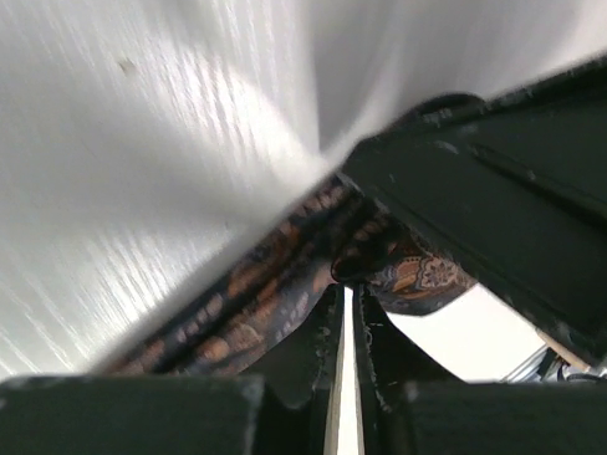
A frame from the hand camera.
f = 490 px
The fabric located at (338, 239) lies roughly 1.5cm from the fingertips.
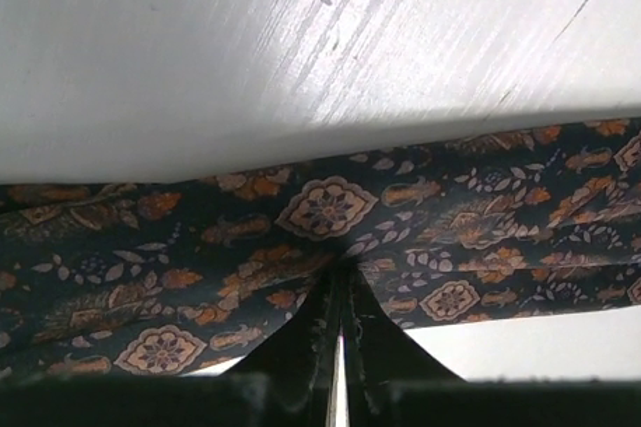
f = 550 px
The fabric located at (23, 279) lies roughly 7.6cm from the fingertips.
